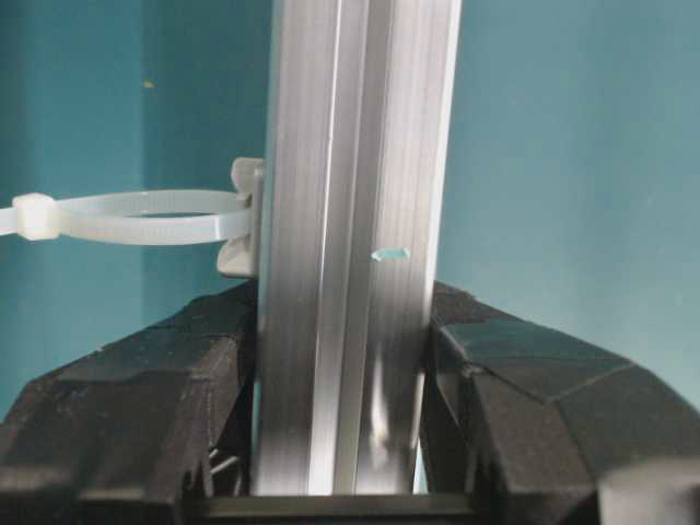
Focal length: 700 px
1. Which has the larger distance to the camera, the point at x=18, y=356 or the point at x=406, y=265?
the point at x=18, y=356
2. Which has the larger distance to the camera, the point at x=277, y=223 or the point at x=655, y=96?
the point at x=655, y=96
3. Which has the larger distance to the camera, the point at x=667, y=348 or the point at x=349, y=269?
the point at x=667, y=348
4. Distance from the point at x=349, y=269 to the point at x=432, y=67 (meters)?
0.035 m
5. Could you work out the distance between the point at x=406, y=265 and the point at x=655, y=96 (meters)?
0.158 m
6. Depth estimate for the point at x=432, y=67, please. Give it in meters.
0.111 m
7. If you stretched a string from the point at x=667, y=348 straight to the point at x=277, y=223, how long would it be (meters)?
0.192 m
